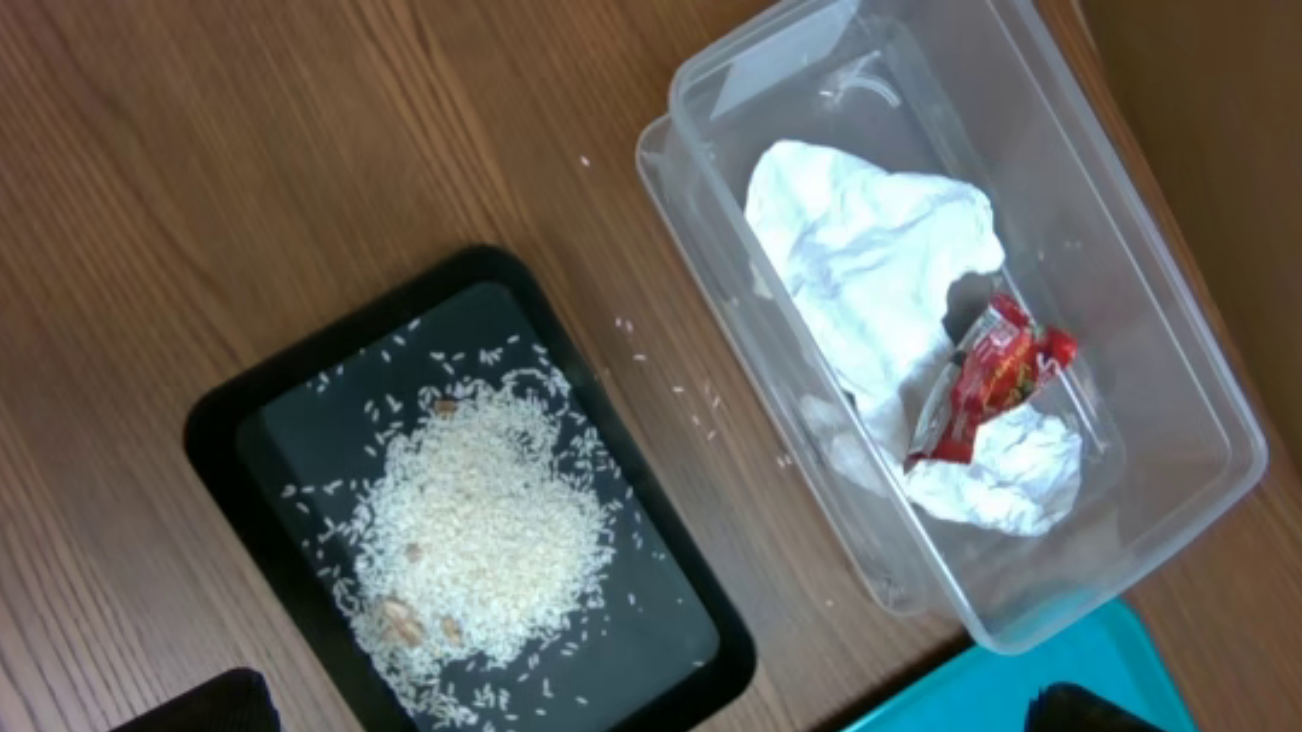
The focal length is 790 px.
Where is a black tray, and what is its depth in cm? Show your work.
Pixel: (279, 431)
Opposite edges: (315, 651), (634, 445)
Apparent span = √((634 − 315)² + (651 − 445)²) = 380 px
True span ≈ 20.0 cm
Depth = focal length × true span / apparent span = 790 × 20.0 / 380 = 41.6 cm
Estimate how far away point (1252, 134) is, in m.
0.447
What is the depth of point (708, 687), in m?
0.443
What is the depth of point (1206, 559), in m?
0.507
